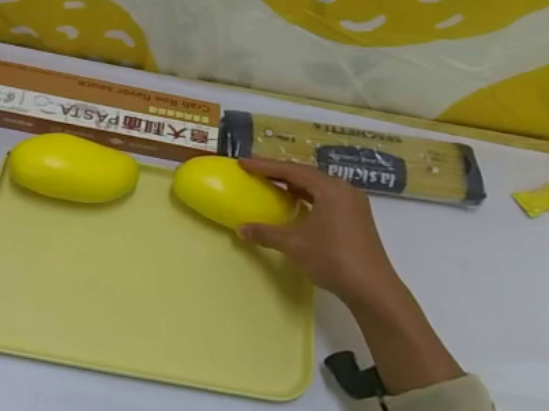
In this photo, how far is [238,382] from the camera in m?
0.546

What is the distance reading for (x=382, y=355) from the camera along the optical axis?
0.519 metres

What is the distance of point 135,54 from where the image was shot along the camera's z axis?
2.188 ft

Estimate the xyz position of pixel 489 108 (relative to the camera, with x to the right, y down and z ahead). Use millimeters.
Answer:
(230, -121, 784)

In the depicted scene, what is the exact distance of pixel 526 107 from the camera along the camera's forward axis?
0.787m

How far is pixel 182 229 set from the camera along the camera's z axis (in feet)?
1.936

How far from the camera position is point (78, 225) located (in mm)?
552

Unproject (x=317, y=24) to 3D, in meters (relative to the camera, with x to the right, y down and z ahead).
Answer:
(0.041, -0.195, 0.640)

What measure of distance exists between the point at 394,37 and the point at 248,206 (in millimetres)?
238

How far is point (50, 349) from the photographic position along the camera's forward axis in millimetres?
497

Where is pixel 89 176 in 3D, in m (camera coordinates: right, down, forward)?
(-0.163, -0.028, 0.555)

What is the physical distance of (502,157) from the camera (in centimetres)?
79.7

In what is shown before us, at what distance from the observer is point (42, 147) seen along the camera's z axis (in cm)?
54.2

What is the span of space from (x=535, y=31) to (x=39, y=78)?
474mm

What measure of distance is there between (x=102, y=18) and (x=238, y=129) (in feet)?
0.606
